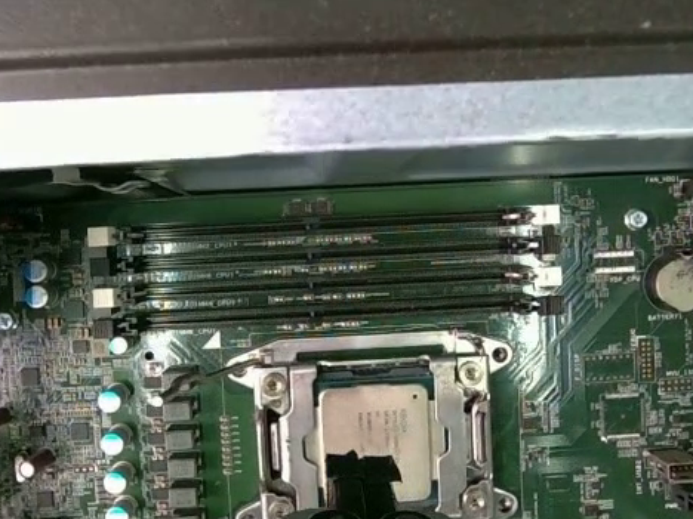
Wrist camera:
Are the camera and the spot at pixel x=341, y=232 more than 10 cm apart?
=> Yes.
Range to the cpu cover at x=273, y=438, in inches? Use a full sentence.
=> The z-distance from the camera to the cpu cover at x=273, y=438 is 8.2 in.
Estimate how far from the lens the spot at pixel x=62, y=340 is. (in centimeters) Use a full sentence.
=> The camera sees the spot at pixel x=62, y=340 at a depth of 20.5 cm.
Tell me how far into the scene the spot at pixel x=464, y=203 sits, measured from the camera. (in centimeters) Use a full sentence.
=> The spot at pixel x=464, y=203 has a depth from the camera of 21.1 cm.
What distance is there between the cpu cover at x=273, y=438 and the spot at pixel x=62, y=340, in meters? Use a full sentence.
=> A string stretched from the cpu cover at x=273, y=438 to the spot at pixel x=62, y=340 would measure 0.083 m.
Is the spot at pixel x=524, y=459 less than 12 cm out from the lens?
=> No.
